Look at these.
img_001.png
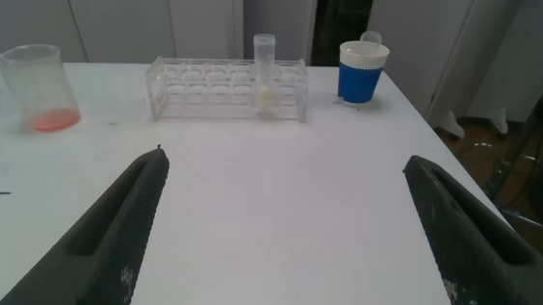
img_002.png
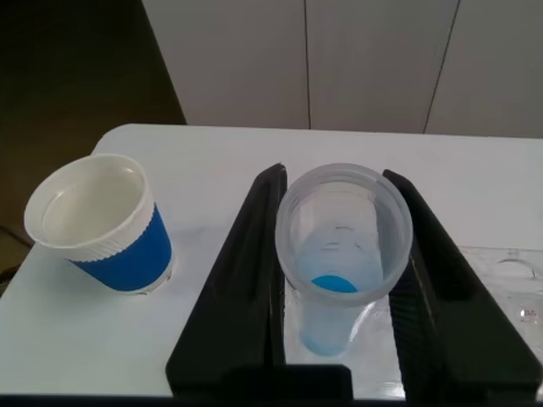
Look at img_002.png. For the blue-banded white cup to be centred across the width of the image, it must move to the right.
